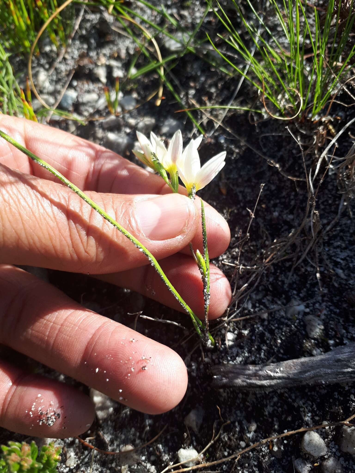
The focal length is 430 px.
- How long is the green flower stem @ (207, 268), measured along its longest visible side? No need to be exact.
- 0.04 metres
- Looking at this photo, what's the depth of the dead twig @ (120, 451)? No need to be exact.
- 0.13 metres
